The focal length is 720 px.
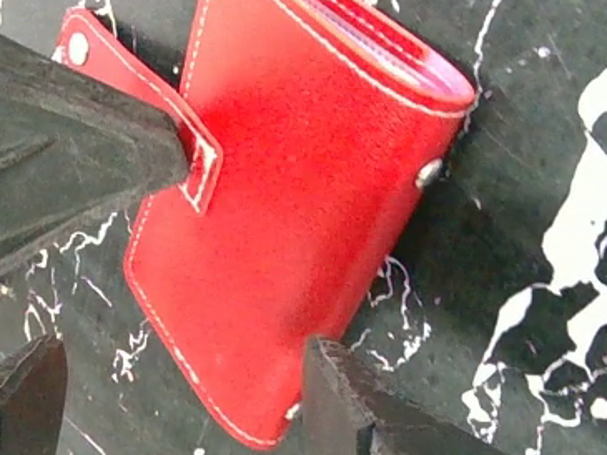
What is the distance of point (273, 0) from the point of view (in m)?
0.155

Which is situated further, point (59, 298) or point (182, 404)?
point (59, 298)

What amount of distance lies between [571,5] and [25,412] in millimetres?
121

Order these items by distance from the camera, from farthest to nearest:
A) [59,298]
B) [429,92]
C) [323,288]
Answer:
[59,298] > [323,288] > [429,92]

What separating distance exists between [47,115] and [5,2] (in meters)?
0.106

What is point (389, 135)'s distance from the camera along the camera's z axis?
0.460 feet

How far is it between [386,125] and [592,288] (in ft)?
0.181

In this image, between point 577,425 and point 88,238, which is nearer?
point 577,425

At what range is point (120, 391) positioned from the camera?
26.1 cm

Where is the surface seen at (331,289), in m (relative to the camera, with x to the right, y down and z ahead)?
(0.006, 0.014, 0.158)

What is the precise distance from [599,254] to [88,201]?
0.368 ft

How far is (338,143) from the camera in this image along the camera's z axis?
149 millimetres

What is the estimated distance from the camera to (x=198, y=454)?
0.244 m

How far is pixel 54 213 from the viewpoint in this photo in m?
0.166

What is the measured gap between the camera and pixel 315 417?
0.425 ft

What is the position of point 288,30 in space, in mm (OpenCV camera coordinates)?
(-4, -41, 154)

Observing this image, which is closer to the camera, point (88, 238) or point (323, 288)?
point (323, 288)

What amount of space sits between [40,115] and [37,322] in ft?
0.493

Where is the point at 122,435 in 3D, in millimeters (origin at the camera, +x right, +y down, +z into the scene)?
(-70, 80, 268)

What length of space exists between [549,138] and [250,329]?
7.9 centimetres

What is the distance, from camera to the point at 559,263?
0.156 m

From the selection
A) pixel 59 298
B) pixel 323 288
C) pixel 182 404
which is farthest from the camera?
pixel 59 298

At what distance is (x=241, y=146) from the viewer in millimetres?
169
